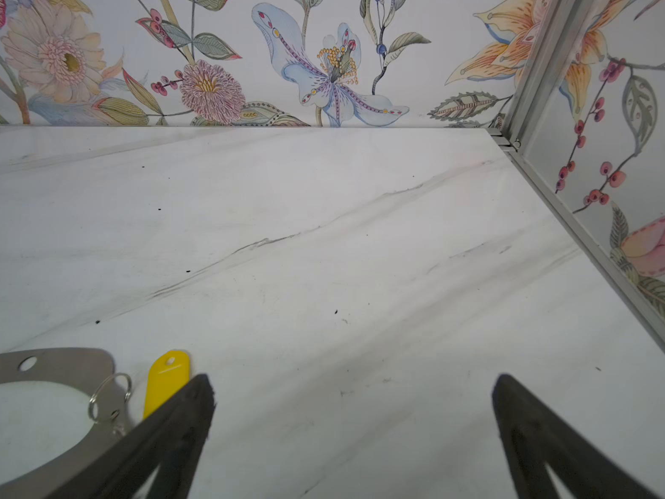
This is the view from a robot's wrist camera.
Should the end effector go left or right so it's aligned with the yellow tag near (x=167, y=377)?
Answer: left
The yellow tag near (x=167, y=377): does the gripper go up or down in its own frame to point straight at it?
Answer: down
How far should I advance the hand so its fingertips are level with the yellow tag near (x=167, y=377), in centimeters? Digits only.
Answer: 5.6
